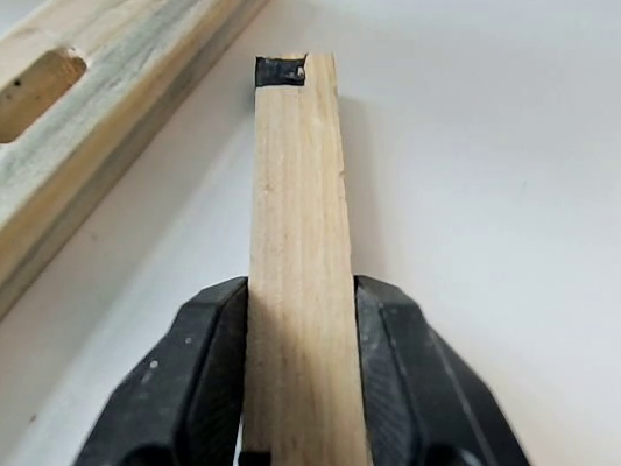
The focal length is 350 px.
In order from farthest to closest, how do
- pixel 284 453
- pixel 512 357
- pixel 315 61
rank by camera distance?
pixel 315 61 → pixel 512 357 → pixel 284 453

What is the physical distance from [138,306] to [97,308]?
0.011 m

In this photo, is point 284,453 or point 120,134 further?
point 120,134

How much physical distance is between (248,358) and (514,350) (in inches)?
3.05

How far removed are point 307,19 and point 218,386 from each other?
0.157 meters

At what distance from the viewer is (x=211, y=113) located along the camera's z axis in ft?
0.451

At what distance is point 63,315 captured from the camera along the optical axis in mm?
97

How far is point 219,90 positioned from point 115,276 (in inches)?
3.19

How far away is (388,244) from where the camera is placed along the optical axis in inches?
4.56

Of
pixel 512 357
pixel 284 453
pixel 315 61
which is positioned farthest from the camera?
pixel 315 61

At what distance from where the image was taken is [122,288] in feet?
0.337

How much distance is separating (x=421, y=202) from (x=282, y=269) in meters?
0.060

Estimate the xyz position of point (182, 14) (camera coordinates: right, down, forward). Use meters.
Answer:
(-0.044, -0.074, 0.129)

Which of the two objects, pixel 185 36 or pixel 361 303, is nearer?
pixel 361 303

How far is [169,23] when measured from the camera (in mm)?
126

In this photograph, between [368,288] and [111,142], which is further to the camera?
[111,142]

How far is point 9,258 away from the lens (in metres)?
0.089

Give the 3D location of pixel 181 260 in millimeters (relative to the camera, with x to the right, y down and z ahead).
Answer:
(-40, 9, 109)

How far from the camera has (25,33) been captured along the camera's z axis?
4.56 inches

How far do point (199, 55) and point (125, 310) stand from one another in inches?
3.66

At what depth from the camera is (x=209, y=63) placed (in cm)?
14.3

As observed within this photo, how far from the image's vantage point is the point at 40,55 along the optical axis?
0.112 m

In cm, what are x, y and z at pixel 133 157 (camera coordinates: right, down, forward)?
(-5.9, -2.5, 12.2)
